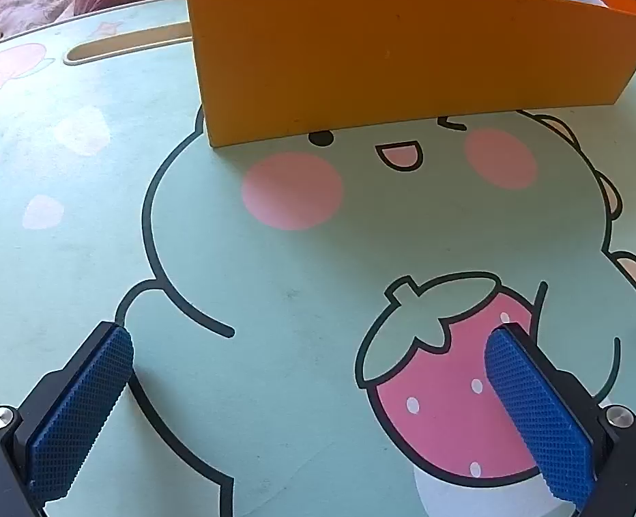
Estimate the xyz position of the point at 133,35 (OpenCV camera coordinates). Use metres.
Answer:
(-0.108, -0.128, 0.201)

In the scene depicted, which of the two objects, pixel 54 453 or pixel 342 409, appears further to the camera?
pixel 342 409

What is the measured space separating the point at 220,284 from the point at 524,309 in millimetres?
111

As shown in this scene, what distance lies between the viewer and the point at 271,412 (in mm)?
121

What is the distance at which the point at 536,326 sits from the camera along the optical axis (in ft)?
0.461

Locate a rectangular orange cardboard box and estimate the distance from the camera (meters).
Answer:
(397, 57), 0.147 meters

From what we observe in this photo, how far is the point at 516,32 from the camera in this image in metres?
0.145

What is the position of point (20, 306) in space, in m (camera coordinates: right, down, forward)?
(-0.111, 0.021, 0.128)

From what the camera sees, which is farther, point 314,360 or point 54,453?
point 314,360

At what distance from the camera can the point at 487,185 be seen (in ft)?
0.555

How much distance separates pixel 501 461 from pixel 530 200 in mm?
110

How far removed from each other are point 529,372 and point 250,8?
5.21 inches

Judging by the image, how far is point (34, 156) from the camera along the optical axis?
0.516 ft

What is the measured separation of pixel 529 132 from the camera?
0.189 meters

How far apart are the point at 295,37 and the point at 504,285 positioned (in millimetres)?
118

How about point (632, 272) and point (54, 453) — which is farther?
point (632, 272)

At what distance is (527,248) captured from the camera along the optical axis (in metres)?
0.156

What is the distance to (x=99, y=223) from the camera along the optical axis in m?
0.146
